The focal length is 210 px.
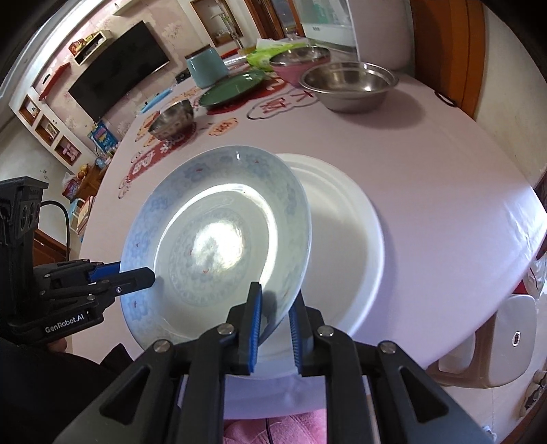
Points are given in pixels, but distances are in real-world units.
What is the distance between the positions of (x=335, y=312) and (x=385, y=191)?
5.04 inches

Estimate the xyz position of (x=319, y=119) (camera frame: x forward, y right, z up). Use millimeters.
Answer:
(263, 65, 167)

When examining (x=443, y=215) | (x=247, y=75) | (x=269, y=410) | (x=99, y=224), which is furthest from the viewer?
(x=247, y=75)

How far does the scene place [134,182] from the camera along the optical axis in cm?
36.6

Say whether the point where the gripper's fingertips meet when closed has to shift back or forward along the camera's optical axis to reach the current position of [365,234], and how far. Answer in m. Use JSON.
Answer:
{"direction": "forward", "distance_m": 0.025}

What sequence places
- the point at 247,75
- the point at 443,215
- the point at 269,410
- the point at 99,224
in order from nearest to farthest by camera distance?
the point at 269,410
the point at 443,215
the point at 99,224
the point at 247,75

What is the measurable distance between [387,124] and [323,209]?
0.553ft

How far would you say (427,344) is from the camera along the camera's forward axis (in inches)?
4.51

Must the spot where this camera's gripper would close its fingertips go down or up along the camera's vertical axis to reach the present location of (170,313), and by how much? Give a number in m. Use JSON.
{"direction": "down", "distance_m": 0.029}

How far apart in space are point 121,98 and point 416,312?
2.638 m

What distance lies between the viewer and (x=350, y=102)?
0.219m

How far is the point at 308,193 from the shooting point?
0.204 m

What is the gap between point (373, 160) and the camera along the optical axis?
0.669 ft

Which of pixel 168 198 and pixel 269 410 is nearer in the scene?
pixel 269 410

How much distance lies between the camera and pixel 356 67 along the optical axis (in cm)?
24.7

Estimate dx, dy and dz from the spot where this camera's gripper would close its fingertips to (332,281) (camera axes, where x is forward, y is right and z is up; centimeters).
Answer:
(2.8, 4.4, 0.0)

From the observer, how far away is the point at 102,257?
29.6 cm

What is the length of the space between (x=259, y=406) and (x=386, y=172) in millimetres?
257

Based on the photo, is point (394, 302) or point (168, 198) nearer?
point (394, 302)

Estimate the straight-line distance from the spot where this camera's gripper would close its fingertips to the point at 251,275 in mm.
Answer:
21

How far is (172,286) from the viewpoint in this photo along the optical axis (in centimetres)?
15.9

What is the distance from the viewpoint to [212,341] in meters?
0.069

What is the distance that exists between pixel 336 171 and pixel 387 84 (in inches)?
7.72

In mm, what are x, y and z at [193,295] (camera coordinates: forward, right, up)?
(150, -63, -47)

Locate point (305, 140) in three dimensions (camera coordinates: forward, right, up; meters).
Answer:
(0.249, 0.040, 0.122)

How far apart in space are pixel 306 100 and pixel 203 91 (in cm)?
39.9

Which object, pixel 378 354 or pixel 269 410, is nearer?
pixel 378 354
